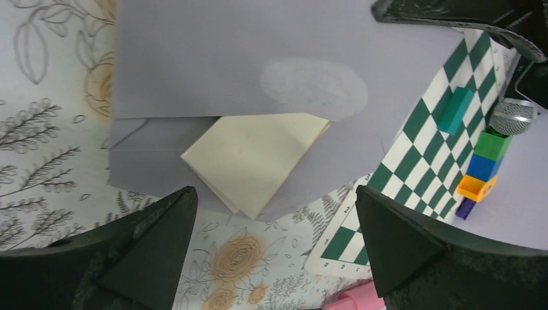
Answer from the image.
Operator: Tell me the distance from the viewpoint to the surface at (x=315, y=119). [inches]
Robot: 7.7 in.
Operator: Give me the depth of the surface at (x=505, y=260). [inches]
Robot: 2.0 in.
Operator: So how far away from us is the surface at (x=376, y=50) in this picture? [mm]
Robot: 205 mm.
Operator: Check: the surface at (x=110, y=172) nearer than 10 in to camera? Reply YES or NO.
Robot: YES.
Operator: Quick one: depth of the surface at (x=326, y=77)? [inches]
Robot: 7.4 in.
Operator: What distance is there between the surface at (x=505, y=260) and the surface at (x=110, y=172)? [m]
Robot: 0.147 m.
